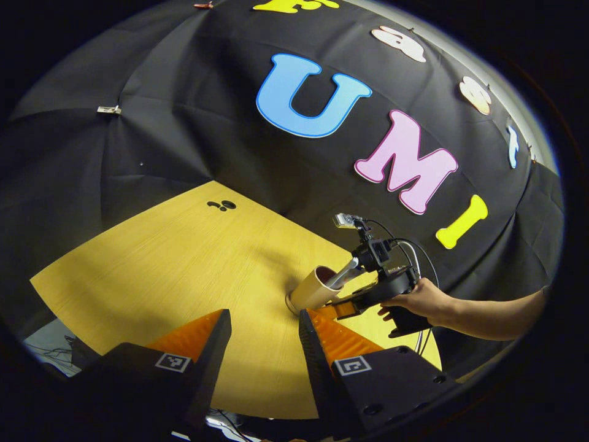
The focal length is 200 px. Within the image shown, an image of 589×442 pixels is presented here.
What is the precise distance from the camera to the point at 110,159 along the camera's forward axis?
431 mm

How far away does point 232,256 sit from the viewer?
43.2cm

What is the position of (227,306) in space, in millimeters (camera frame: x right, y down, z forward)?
(-116, 172, 306)

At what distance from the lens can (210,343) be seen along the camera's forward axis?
8.2cm

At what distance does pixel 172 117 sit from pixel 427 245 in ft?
3.880

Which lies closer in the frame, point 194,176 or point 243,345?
point 243,345

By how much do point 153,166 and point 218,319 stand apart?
0.719 meters

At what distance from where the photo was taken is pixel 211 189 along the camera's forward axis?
0.677 metres

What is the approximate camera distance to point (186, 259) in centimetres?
34.4

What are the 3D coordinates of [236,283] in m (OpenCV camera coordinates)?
(-0.115, 0.145, 0.367)

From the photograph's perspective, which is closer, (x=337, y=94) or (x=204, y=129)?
(x=337, y=94)

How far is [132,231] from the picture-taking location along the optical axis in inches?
11.97

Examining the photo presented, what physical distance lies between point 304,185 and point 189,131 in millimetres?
480

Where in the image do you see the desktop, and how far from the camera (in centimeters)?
[172,264], 31.1 centimeters

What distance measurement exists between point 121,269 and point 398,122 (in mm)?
854

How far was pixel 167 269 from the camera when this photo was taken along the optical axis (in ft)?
0.961

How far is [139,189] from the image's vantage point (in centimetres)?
56.2

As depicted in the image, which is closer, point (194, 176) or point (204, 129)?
point (204, 129)
